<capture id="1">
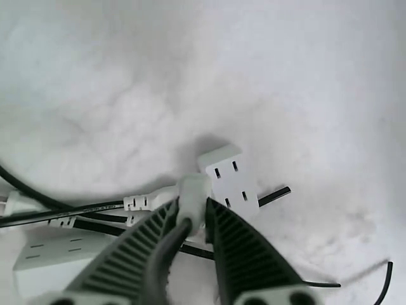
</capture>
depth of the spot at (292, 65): 7.8 inches
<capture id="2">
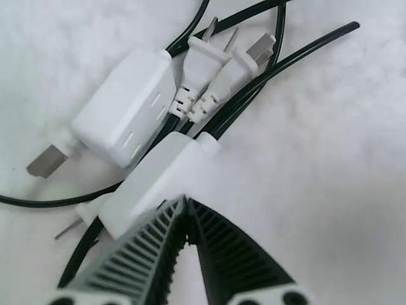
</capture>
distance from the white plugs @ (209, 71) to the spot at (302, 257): 3.8 inches
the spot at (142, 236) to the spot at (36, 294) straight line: 3.1 inches
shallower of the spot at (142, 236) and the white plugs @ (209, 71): The spot at (142, 236)
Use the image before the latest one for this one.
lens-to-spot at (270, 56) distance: 7.6 inches
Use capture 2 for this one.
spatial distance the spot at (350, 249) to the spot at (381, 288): 0.8 inches
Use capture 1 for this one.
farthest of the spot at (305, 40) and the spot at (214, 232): The spot at (305, 40)
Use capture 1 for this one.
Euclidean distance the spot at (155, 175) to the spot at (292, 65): 4.7 inches
